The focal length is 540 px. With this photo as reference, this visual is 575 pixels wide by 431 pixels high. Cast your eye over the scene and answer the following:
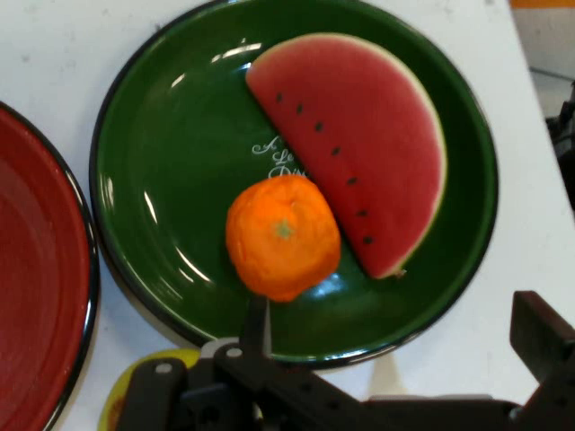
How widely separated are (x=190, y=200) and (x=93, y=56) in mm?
113

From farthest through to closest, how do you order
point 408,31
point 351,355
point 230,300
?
point 408,31, point 230,300, point 351,355

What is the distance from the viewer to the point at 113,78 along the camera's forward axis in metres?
0.334

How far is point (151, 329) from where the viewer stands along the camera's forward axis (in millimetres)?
294

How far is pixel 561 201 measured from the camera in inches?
13.14

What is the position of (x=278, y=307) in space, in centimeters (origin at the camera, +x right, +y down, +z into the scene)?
(-0.5, 5.1, 29.8)

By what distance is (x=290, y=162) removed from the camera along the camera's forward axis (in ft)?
1.073

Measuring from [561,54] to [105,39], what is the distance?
1.032 metres

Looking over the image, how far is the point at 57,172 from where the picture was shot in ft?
0.915

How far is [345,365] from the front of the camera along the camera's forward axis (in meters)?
0.269

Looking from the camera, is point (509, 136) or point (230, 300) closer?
point (230, 300)

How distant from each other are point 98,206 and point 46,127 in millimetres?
74

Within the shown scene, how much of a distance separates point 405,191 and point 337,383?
0.109 m

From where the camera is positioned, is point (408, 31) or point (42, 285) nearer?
point (42, 285)

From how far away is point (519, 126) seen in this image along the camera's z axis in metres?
0.347

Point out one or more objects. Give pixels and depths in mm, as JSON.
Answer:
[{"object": "green plate", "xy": [162, 180], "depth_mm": 314}, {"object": "orange", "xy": [281, 236], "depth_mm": 266}]

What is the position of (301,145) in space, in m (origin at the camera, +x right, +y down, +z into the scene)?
(0.008, -0.041, 0.319)

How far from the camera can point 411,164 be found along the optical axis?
0.938ft
